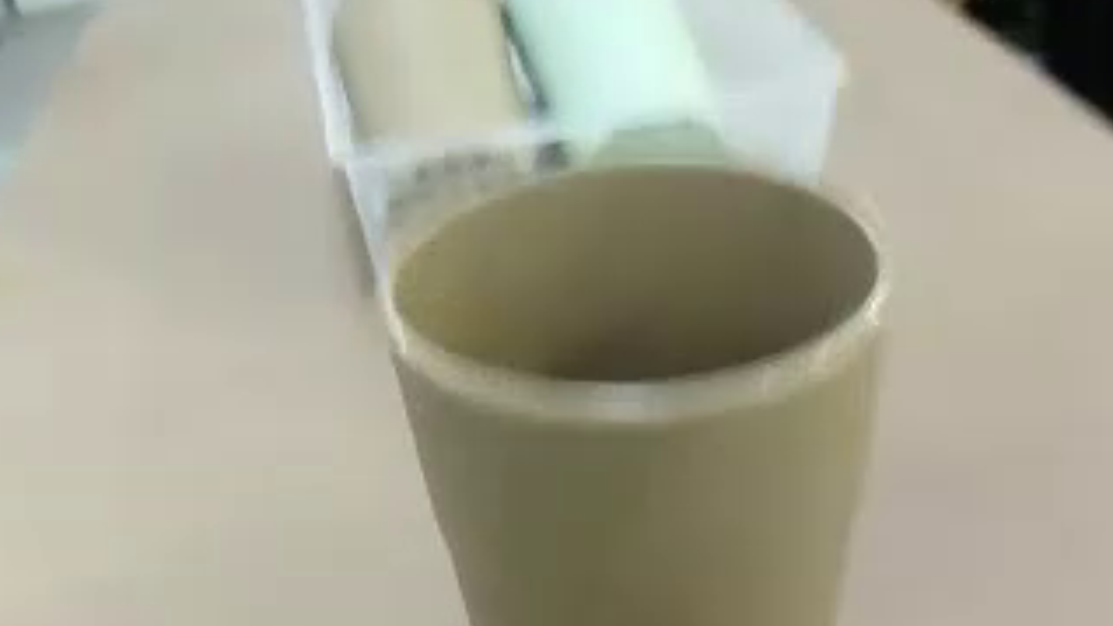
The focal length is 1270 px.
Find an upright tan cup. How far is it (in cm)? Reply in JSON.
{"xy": [642, 512], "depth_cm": 18.5}
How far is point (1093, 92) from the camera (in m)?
2.021
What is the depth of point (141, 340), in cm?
51.6
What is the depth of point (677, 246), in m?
0.244
